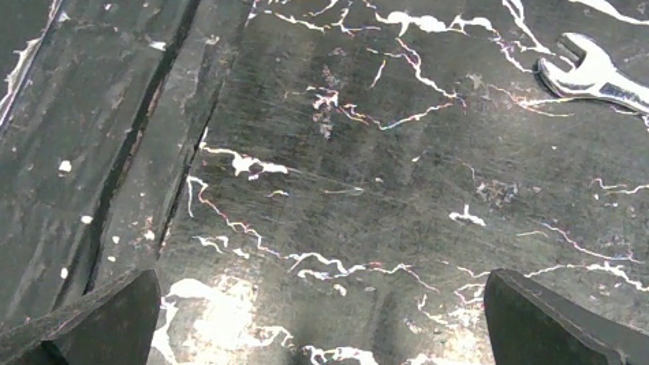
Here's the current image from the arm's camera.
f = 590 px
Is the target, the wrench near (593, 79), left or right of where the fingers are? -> right
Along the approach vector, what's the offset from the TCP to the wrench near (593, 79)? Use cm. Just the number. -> 14.8
